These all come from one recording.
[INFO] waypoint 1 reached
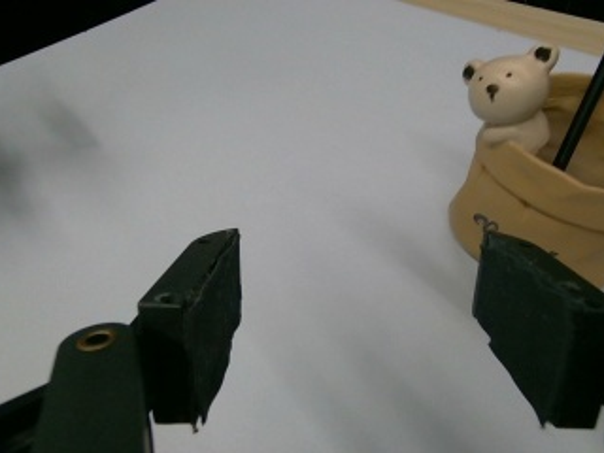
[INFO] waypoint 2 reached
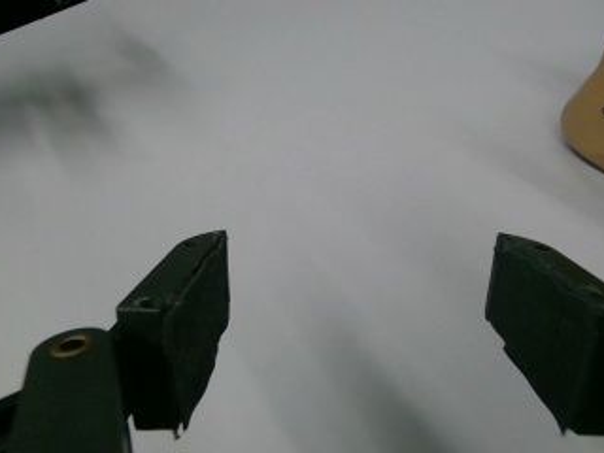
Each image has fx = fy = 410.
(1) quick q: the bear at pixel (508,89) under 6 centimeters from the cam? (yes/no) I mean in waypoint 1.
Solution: no
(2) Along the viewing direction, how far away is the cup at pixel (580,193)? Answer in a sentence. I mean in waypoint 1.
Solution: The camera sees the cup at pixel (580,193) at a depth of 13.5 centimeters.
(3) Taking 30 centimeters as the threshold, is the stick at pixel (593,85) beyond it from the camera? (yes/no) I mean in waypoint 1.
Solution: no
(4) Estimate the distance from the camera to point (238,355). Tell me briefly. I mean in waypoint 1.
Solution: Looking through the camera, point (238,355) is about 19.9 centimeters away.
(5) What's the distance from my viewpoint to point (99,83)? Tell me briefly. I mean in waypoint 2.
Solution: Looking through the camera, point (99,83) is about 35.1 centimeters away.
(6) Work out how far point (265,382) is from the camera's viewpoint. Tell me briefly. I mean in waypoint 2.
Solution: The photo places point (265,382) at a depth of 15.8 centimeters.
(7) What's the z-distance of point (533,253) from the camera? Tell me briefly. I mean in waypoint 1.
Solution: Looking through the camera, point (533,253) is about 8.3 centimeters away.
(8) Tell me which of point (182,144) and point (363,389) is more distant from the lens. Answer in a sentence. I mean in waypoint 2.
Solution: Checking point (182,144) against point (363,389), the farther from the camera turns out to be point (182,144).
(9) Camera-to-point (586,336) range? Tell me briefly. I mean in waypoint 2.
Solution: The distance from the camera to point (586,336) is 6.6 centimeters.
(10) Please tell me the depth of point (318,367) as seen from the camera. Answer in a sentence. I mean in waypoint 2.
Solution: The estimated depth of point (318,367) from the camera is 15.7 centimeters.
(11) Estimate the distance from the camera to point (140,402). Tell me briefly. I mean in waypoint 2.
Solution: The camera is separated from point (140,402) by 7.0 centimeters.
